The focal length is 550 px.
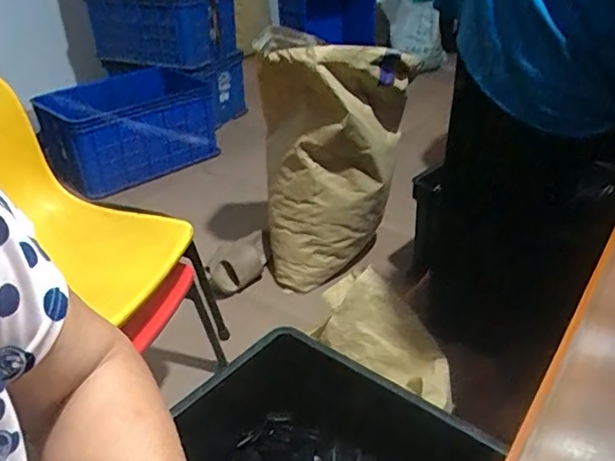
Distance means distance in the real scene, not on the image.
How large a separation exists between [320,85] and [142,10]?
1698mm

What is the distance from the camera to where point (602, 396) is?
0.432m

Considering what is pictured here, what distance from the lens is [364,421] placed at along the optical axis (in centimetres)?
87.8

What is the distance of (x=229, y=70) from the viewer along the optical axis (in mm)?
2584

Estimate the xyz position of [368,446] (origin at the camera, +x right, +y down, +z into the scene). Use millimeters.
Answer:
(97, 346, 874)

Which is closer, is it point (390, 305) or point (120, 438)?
point (120, 438)

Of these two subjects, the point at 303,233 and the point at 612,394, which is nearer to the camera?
the point at 612,394

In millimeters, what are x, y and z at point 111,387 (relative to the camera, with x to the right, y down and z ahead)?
(-112, 90, 312)

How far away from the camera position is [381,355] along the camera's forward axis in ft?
3.609

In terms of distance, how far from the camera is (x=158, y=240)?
1.077 meters

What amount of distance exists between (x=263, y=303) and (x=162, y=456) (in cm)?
125.0

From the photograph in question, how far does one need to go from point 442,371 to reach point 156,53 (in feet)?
6.864

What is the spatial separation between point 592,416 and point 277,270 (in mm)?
1183

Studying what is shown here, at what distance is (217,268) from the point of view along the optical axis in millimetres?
1521

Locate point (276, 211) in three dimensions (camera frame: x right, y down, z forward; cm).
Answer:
(-8.4, -5.3, 150.4)

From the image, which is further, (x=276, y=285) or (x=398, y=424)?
(x=276, y=285)

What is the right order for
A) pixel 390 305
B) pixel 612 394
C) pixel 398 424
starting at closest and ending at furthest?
1. pixel 612 394
2. pixel 398 424
3. pixel 390 305

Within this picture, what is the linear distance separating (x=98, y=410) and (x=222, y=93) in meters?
2.451

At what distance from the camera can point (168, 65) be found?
253.3 centimetres

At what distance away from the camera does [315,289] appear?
1.494 metres

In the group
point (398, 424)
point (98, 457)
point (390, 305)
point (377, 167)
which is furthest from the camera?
point (377, 167)

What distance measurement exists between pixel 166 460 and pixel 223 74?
2484 millimetres

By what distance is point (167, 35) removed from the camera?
2.428m
